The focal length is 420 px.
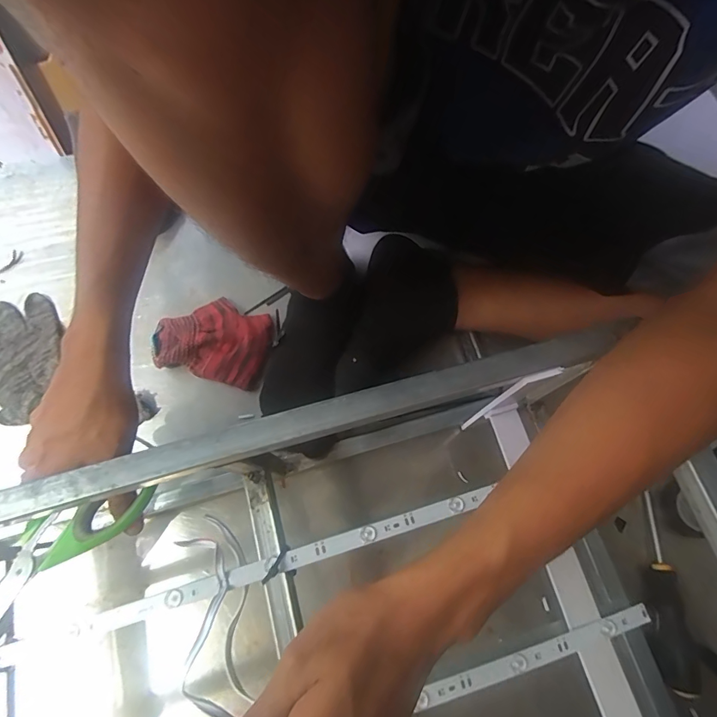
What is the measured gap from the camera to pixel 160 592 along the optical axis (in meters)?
0.421

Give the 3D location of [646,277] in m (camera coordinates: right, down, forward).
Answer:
(0.273, -0.076, 0.389)

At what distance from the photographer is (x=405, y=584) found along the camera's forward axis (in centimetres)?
22.0

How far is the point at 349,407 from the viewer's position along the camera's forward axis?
11.03 inches

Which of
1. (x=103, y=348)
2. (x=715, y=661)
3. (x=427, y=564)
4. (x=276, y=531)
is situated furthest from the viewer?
(x=715, y=661)

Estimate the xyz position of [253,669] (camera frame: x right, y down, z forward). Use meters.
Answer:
(-0.096, 0.287, 0.383)

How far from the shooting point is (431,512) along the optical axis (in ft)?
1.124

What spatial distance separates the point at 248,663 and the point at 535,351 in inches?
14.88

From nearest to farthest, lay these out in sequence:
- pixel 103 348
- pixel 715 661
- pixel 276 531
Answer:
pixel 103 348 → pixel 276 531 → pixel 715 661

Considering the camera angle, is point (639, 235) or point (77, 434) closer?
point (77, 434)

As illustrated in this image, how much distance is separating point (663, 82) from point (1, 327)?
0.647 m

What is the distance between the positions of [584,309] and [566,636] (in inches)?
11.75

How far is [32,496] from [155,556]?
0.690 ft

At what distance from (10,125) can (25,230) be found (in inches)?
29.54

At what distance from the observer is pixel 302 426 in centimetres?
27.3

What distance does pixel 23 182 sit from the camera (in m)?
0.585

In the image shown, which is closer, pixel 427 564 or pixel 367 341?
pixel 427 564

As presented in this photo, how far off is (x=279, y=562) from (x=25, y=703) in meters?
0.309

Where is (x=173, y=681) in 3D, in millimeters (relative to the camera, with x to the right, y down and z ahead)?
(-172, 303, 390)

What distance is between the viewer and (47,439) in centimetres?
30.8

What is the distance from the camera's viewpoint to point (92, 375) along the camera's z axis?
0.971 feet

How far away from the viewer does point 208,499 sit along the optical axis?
44.4 cm

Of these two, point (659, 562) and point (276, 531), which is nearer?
point (276, 531)
